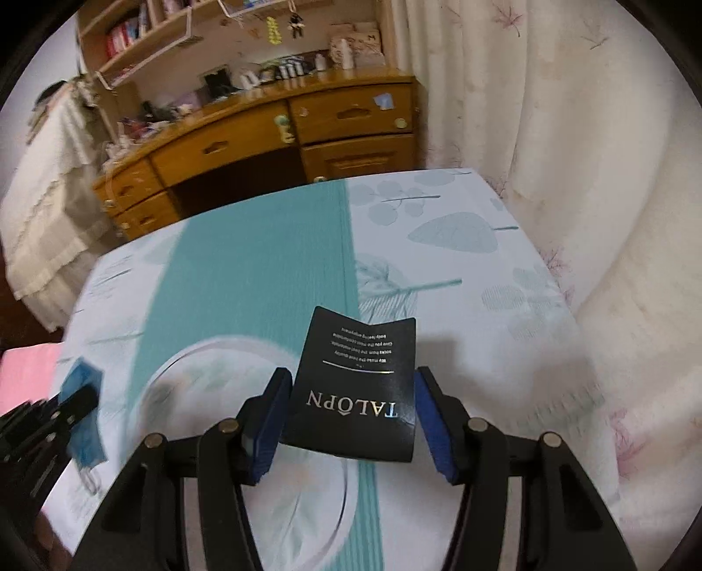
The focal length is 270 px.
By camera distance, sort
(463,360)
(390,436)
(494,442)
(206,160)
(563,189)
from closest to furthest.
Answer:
1. (494,442)
2. (390,436)
3. (463,360)
4. (563,189)
5. (206,160)

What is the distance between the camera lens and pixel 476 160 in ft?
1.278

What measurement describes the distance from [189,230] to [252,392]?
0.255 metres

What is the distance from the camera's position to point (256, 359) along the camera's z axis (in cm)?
19.1

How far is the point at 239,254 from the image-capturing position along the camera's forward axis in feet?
0.851

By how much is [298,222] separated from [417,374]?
0.220 metres

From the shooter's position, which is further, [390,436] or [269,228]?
[269,228]

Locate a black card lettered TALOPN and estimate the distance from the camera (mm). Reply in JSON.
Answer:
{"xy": [358, 387], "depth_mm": 117}

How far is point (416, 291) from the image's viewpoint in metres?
0.208

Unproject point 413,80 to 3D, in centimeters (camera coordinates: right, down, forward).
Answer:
(16.2, -59.5, 52.4)

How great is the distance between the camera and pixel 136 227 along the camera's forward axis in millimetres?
779

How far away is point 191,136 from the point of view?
57.9 cm

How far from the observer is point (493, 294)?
19.7 centimetres

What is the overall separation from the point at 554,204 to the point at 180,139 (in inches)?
35.91

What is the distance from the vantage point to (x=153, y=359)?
19.9cm

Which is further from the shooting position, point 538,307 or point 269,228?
point 269,228

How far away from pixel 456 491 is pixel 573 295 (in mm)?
237

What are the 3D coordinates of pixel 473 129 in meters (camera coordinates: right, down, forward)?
(0.210, -0.299, 0.362)
